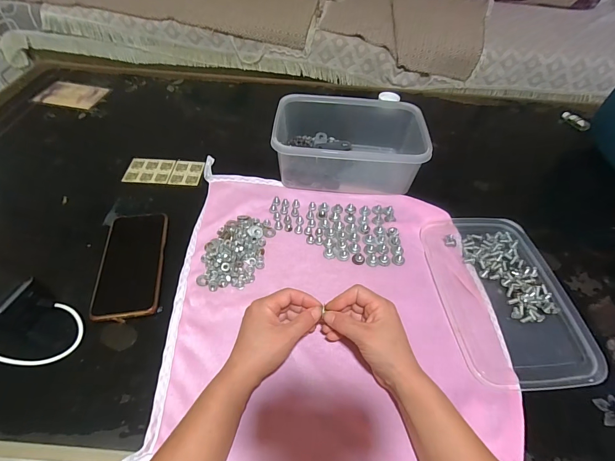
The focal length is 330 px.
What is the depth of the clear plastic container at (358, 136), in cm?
58.9
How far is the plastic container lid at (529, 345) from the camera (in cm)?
45.5
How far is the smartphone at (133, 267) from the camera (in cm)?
44.7
